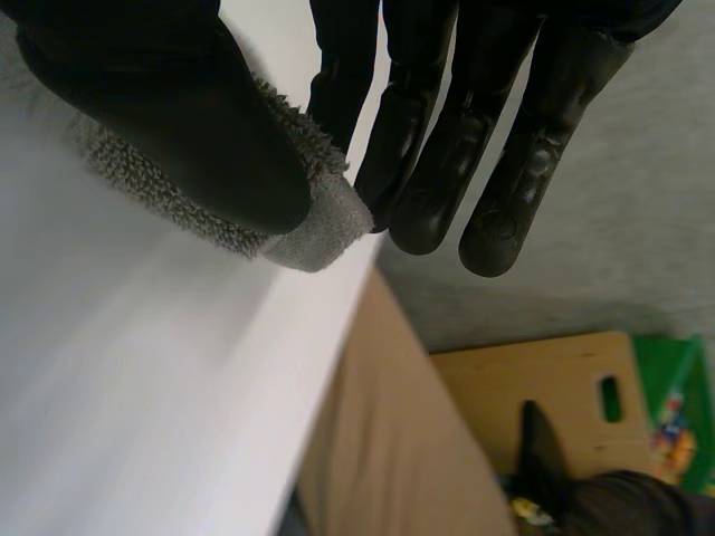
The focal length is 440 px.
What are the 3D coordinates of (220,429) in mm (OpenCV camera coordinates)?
(-119, 148, 394)

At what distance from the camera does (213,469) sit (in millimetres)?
385

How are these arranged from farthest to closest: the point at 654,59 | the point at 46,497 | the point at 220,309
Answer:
the point at 654,59, the point at 220,309, the point at 46,497

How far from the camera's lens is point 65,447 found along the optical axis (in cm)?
30.2

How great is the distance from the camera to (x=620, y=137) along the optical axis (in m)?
0.716

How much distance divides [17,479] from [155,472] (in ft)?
0.304

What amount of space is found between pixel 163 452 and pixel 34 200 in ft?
0.701

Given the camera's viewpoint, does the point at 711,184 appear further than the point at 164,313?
Yes

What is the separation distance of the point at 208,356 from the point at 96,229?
14.1 cm

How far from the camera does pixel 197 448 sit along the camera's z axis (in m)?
0.375

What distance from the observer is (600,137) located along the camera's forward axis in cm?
72.7

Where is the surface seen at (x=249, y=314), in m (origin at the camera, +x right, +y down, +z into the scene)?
(-0.101, 0.049, 0.429)

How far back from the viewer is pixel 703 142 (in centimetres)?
67.9

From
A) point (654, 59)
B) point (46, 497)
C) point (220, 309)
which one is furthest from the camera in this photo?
point (654, 59)

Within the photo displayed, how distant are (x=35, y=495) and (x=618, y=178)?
2.900ft

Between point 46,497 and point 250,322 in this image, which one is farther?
point 250,322

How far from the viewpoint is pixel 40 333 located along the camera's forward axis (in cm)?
29.6

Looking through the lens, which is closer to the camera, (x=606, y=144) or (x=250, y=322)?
(x=250, y=322)

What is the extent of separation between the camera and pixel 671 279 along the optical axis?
0.886m

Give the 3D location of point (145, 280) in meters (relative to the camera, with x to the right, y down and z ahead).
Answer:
(-0.167, 0.013, 0.353)

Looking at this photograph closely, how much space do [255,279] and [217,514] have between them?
0.212 metres

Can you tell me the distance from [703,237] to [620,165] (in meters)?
0.219

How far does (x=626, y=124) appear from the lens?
697 mm
